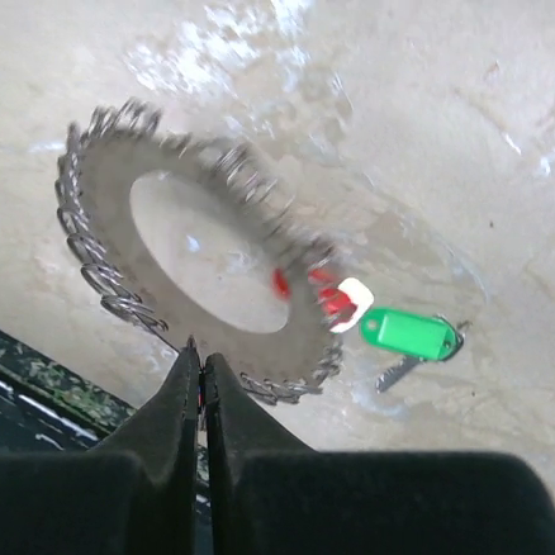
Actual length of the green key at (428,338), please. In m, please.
0.051 meters

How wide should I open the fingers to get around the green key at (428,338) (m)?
0.022 meters

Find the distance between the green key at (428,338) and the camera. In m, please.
0.263 meters

